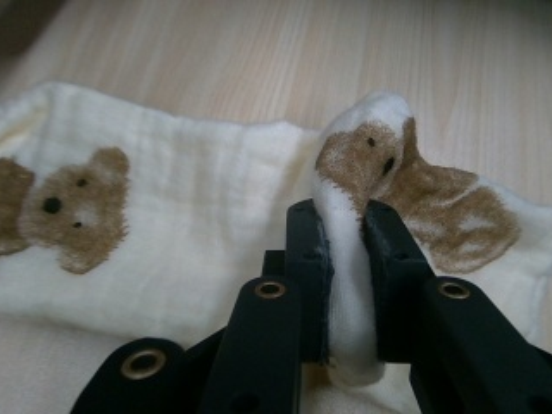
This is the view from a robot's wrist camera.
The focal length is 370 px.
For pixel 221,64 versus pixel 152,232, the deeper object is pixel 221,64.
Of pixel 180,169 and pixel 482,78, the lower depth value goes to pixel 180,169.
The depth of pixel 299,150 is 135 millimeters.
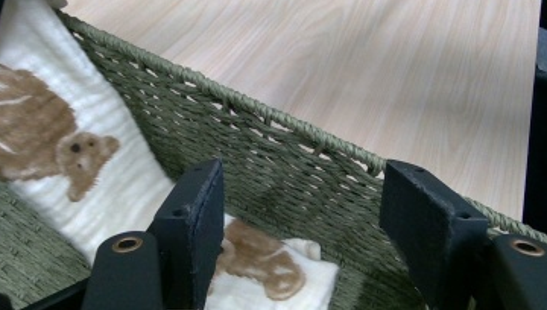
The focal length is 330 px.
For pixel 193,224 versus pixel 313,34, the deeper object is pixel 313,34.
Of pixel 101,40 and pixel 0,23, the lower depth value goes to pixel 0,23.
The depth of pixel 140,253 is 64 millimeters.
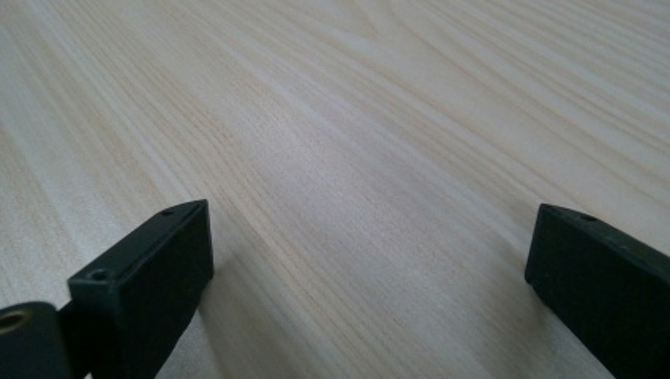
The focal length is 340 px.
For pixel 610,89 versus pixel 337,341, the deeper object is pixel 610,89.
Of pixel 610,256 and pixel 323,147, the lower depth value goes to pixel 610,256.
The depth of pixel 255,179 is 112 millimeters.
